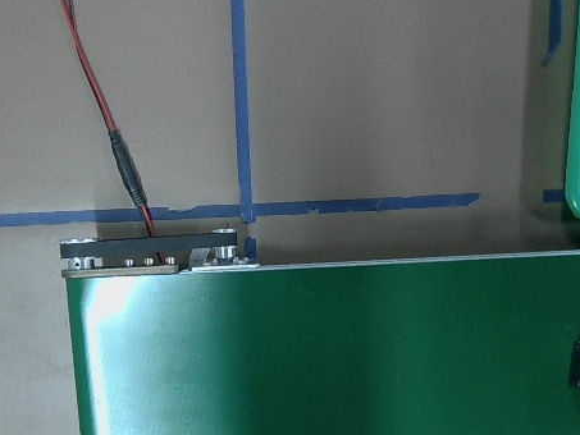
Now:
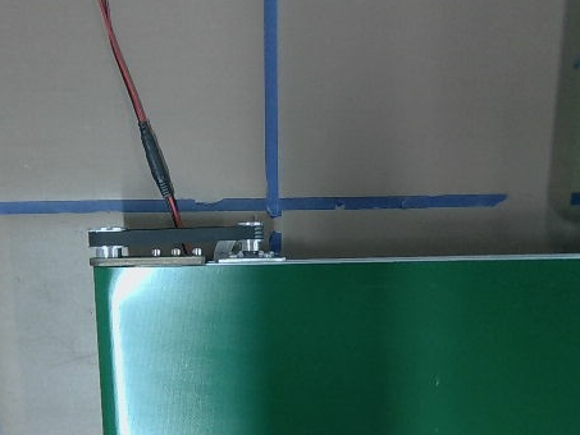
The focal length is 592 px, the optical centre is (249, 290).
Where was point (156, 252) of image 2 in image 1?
[129, 262]
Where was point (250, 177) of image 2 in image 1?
[223, 183]
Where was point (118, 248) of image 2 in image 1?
[90, 259]
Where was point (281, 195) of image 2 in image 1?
[254, 200]
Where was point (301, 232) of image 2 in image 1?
[276, 237]
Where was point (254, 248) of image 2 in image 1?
[228, 255]
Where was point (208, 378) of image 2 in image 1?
[185, 387]
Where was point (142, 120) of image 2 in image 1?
[112, 130]
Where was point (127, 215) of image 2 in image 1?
[100, 225]
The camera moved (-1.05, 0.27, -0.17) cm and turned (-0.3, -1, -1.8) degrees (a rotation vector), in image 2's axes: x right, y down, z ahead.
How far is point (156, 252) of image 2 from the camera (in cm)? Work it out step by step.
In image 1: (129, 262)
Lens distortion: small
With the camera's turn undone = (129, 262) rotated by (0.3, 1, 1.8) degrees = (141, 255)
Parallax in x = 141 - 156 = -15 px
Pixels from centre = 141 - 249 = -108 px
Depth = (focal length * move right - pixels from centre * move ahead) / parallax = (592 * (-1.05) - (-108) * (-0.17)) / (-15) = (-621.6 - 18.36) / (-15) = -639.96 / (-15) = 42.7 cm
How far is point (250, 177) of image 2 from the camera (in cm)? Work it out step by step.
In image 1: (223, 183)
Lens distortion: small
With the camera's turn undone = (223, 183) rotated by (0.3, 1, 1.8) degrees = (237, 179)
Parallax in x = 237 - 250 = -13 px
Pixels from centre = 237 - 249 = -12 px
Depth = (focal length * move right - pixels from centre * move ahead) / parallax = (592 * (-1.05) - (-12) * (-0.17)) / (-13) = (-621.6 - 2.04) / (-13) = -623.64 / (-13) = 48.0 cm
